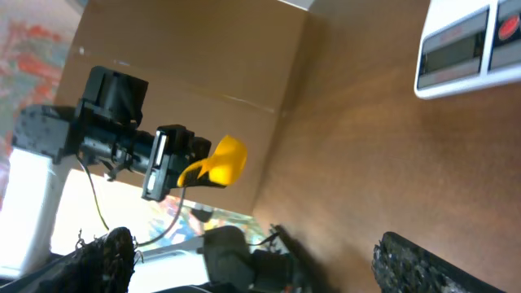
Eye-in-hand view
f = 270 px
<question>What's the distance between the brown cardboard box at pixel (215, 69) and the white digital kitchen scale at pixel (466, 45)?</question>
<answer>840 mm.</answer>
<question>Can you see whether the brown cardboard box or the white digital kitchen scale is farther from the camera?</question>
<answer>The brown cardboard box.</answer>
